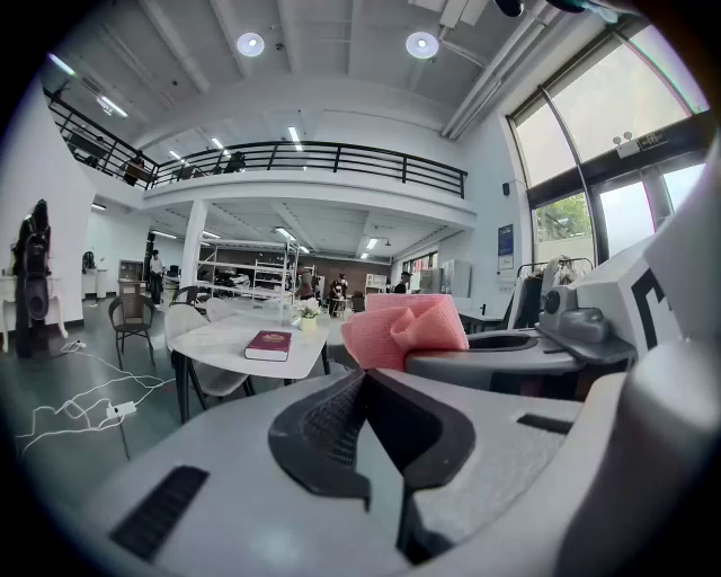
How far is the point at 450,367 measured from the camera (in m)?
0.085

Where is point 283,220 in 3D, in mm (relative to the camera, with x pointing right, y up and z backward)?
(-2092, 1758, -4145)

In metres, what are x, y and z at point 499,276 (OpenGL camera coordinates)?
(2.120, 0.146, -2.206)

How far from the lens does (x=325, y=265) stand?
5329 mm

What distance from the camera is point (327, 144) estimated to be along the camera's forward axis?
8.912 feet

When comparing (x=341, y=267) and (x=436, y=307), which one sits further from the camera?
(x=341, y=267)

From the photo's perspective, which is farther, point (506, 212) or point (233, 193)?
point (233, 193)

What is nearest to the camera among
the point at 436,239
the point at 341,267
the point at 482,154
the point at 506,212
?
the point at 506,212

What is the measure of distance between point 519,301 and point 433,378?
7.227ft

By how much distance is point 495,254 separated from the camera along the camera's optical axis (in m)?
2.316

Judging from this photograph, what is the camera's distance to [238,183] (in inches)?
94.15

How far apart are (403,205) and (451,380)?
10.030ft

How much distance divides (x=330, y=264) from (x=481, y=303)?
4.245 metres

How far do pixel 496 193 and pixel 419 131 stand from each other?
224.1cm

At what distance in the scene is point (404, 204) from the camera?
2705 millimetres

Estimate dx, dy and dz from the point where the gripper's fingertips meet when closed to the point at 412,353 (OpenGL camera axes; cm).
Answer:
(2.7, 0.7, -0.1)

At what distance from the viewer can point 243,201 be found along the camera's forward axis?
8.544ft

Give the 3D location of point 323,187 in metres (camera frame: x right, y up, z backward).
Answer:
(-0.626, 1.630, -2.552)

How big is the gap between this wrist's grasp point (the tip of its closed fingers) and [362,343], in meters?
0.021

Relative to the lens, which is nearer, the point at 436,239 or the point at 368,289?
the point at 436,239

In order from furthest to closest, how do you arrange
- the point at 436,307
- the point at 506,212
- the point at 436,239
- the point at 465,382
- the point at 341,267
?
the point at 341,267 > the point at 436,239 > the point at 506,212 > the point at 436,307 > the point at 465,382

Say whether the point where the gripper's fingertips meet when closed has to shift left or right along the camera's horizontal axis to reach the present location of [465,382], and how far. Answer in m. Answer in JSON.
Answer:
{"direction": "right", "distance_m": 0.049}

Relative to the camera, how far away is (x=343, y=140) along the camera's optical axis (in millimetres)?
2772

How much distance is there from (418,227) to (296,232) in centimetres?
332.0

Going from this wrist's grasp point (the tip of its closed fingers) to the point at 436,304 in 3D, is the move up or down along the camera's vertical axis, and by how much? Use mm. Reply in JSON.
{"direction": "up", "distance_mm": 40}

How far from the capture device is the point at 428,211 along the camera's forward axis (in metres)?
2.757

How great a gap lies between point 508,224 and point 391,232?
9.511 feet
